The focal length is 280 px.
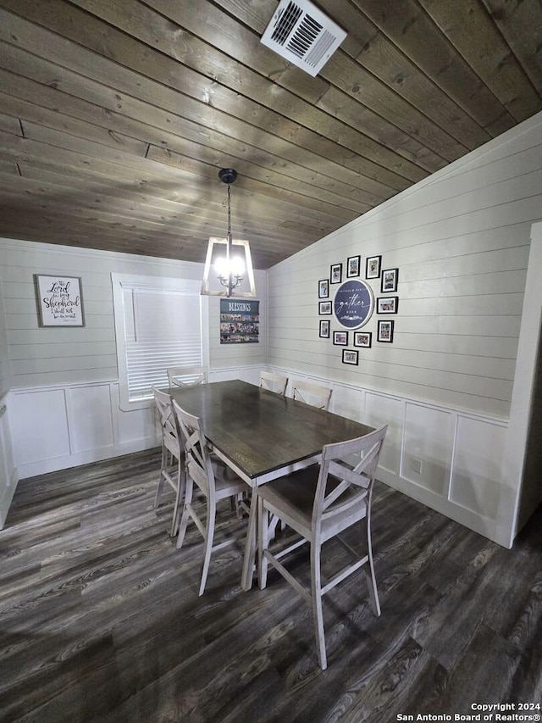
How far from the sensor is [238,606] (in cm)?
159

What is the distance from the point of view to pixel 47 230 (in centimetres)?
255

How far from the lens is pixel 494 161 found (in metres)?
1.95

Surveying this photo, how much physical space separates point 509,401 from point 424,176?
188cm

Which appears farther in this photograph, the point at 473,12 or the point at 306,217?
the point at 306,217

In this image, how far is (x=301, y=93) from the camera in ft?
5.01

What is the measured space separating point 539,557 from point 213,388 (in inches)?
112

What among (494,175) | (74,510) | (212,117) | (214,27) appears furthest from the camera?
(74,510)

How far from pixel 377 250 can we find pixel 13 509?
4.00m

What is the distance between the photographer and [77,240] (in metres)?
2.78

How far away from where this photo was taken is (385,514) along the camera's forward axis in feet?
7.79

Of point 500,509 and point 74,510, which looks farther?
point 74,510

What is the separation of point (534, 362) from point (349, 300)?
1.62m

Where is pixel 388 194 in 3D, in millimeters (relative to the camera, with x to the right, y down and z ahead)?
(1055, -1501, 2529)

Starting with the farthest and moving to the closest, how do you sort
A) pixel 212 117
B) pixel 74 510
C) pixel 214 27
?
pixel 74 510, pixel 212 117, pixel 214 27

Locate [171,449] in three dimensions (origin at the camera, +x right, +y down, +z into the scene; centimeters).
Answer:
(-76, 67, 215)

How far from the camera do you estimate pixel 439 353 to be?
2.32 meters

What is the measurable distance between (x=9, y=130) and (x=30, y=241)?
1.44 metres

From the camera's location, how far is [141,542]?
204cm

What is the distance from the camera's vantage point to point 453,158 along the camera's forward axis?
6.93 feet

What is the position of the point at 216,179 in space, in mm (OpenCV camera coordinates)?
(-412, -1374, 2121)

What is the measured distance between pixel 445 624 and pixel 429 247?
8.28 feet

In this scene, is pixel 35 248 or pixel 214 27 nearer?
pixel 214 27
